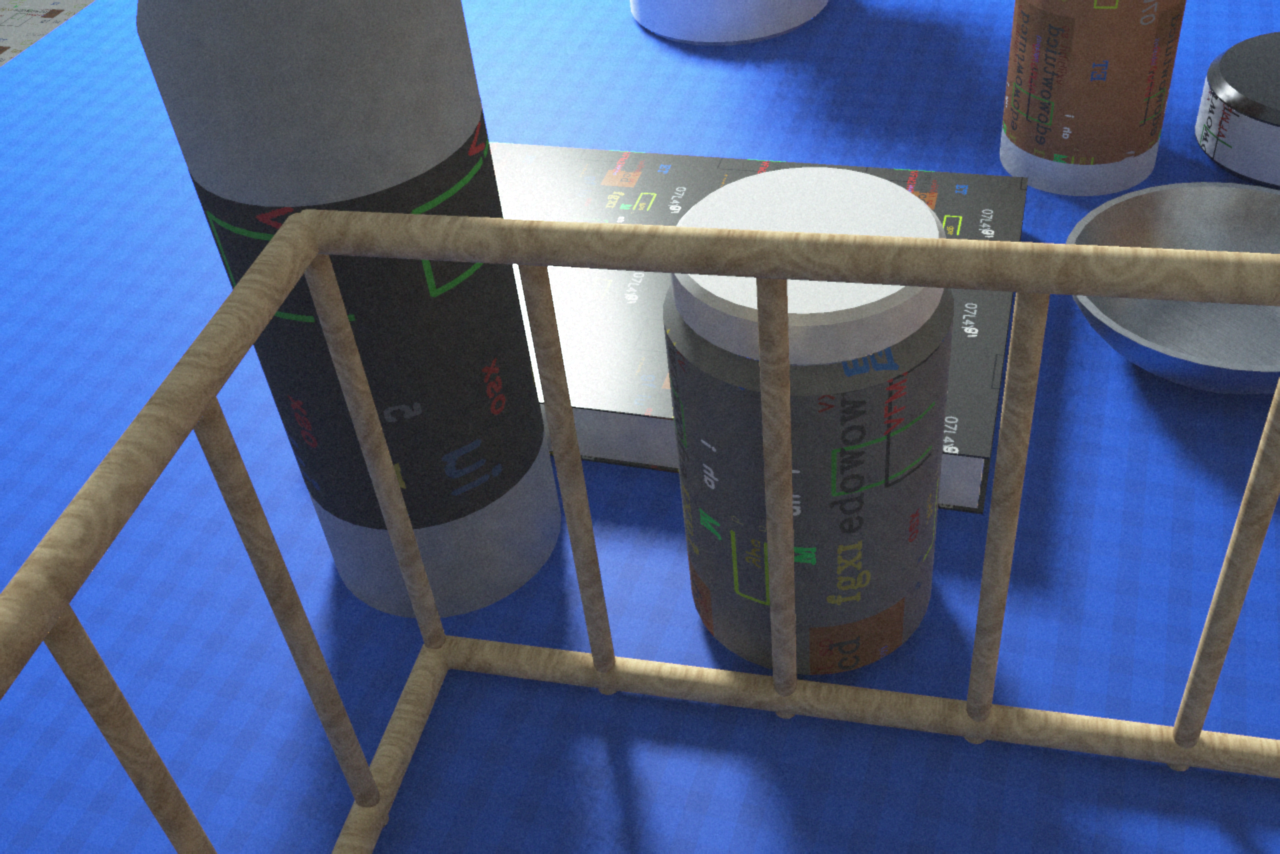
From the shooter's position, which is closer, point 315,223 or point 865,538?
point 315,223

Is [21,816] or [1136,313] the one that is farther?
[1136,313]

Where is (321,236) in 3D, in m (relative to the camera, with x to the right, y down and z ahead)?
(-0.069, -0.041, 0.280)

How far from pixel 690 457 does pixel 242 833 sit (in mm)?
160

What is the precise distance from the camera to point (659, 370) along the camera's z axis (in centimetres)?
44.3

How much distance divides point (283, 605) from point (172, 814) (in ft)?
0.173

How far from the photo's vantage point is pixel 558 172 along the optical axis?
54.8 cm

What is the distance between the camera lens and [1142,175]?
0.544 m

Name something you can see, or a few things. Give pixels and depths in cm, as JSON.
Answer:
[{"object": "jar", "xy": [838, 427], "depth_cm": 30.3}]

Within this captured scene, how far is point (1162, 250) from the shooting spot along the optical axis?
0.797ft

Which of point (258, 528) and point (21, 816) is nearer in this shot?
point (258, 528)

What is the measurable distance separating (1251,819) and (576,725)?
178 millimetres

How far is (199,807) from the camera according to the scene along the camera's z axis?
1.177ft

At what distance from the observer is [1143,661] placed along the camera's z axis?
0.365m

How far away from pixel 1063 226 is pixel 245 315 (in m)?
0.373

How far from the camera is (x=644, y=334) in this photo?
18.06 inches

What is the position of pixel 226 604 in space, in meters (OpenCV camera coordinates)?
(-0.133, 0.057, 0.415)

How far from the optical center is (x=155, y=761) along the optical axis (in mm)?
241
